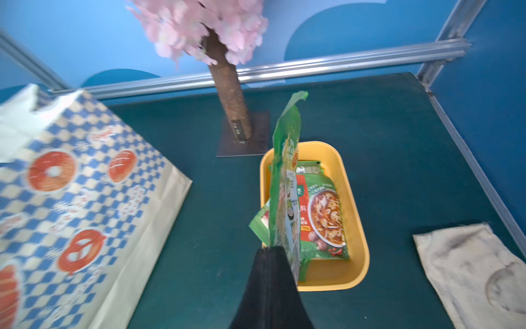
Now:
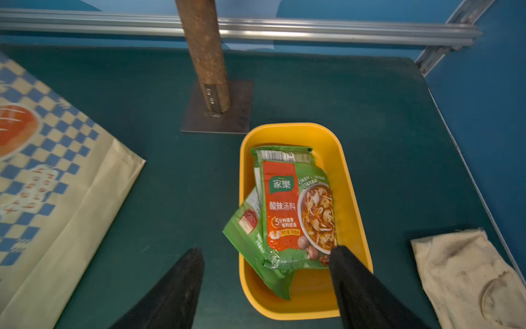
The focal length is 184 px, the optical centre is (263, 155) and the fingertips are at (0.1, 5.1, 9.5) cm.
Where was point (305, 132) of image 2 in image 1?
[311, 149]
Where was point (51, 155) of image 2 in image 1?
[141, 178]
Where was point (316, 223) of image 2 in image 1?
[324, 222]
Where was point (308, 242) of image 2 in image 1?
[317, 236]
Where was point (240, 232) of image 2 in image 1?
[262, 226]
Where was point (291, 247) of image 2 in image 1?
[303, 240]
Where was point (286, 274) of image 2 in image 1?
[302, 263]
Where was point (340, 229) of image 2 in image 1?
[346, 227]
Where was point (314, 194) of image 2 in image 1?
[322, 198]
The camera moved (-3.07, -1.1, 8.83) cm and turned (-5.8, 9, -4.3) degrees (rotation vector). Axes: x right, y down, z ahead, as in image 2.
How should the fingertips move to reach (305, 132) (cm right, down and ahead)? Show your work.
In image 1: (311, 149)
Lens distortion: small
Corrected for the turn = (311, 149) rotated by (5.8, -9, 4.3) degrees = (282, 133)
Shift in x = 282 − 305 = -23 px
Pixels from centre = 282 − 263 = 19 px
Depth = (focal length × move right − pixels from centre × move ahead) ÷ shift = (184 × (-3.07) − 19 × 8.83) ÷ (-23) = (-564.88 − 167.77) ÷ (-23) = -732.65 ÷ (-23) = 31.9 cm
Right of the camera ≈ 7.4 cm
Down from the camera ≈ -3.6 cm
Offset = (right, down, depth) − fingertips = (7.4, -3.6, 31.9) − (0.1, 5.1, 9.5) = (7.3, -8.7, 22.4) cm
Between the fingers? no
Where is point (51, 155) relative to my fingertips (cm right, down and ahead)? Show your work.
In image 1: (141, 178)
Lens distortion: small
Corrected for the turn = (141, 178) rotated by (5.8, -9, 4.3) degrees = (94, 149)
Shift in x = 94 − 51 = 43 px
Pixels from centre = 94 − 263 = -169 px
Depth = (focal length × move right − pixels from centre × move ahead) ÷ shift = (184 × (-3.07) − (-169) × 8.83) ÷ 43 = (-564.88 − (-1492.27)) ÷ 43 = 927.39 ÷ 43 = 21.6 cm
Right of the camera = (x − centre x) × depth ÷ focal length = (51 − 263) × 21.6 ÷ 184 = -24.9 cm
Down from the camera = (y − centre y) × depth ÷ focal length = (155 − 155) × 21.6 ÷ 184 = 0.0 cm
Offset = (right, down, depth) − fingertips = (-24.9, 0.0, 21.6) − (0.1, 5.1, 9.5) = (-25.0, -5.1, 12.1) cm
Between the fingers? no
